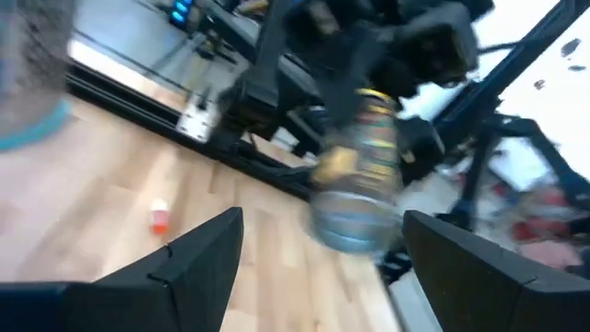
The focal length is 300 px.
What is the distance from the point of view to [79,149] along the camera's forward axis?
15.00 inches

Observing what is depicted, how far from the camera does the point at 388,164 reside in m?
0.170

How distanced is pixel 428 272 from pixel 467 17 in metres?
0.221

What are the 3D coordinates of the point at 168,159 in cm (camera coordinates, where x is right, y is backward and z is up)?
(-20.5, -47.1, 1.5)

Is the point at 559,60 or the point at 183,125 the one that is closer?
the point at 183,125

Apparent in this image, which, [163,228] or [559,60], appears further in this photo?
[559,60]

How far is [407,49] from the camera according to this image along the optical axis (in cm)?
24.0

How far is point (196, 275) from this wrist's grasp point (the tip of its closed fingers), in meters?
0.053

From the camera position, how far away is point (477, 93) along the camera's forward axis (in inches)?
21.37

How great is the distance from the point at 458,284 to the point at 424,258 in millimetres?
16

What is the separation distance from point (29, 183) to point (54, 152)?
58 millimetres

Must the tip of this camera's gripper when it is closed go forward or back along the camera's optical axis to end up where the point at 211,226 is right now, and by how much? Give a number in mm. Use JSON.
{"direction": "back", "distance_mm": 21}

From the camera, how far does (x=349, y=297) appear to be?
0.482 m

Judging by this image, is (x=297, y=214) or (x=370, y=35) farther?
(x=297, y=214)

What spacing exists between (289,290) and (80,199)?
0.281 m

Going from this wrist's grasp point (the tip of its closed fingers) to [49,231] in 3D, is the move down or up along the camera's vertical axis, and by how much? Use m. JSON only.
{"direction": "down", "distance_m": 0.042}

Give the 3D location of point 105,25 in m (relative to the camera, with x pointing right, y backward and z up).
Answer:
(-1.638, -2.521, 1.223)

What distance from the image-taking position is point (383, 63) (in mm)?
246

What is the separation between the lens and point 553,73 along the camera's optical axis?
12.194 feet

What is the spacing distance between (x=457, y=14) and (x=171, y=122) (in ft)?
1.525

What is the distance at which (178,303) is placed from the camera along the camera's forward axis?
0.062m

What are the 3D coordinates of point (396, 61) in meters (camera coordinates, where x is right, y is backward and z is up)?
(0.083, -0.248, 0.089)

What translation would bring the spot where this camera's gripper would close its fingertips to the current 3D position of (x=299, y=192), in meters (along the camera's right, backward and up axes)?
(-0.007, -0.509, -0.029)

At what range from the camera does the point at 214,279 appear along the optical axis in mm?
80

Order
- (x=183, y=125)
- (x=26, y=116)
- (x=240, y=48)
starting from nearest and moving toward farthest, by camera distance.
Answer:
(x=26, y=116)
(x=183, y=125)
(x=240, y=48)

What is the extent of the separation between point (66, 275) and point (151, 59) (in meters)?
2.707

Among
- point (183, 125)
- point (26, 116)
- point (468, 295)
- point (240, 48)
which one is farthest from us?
point (240, 48)
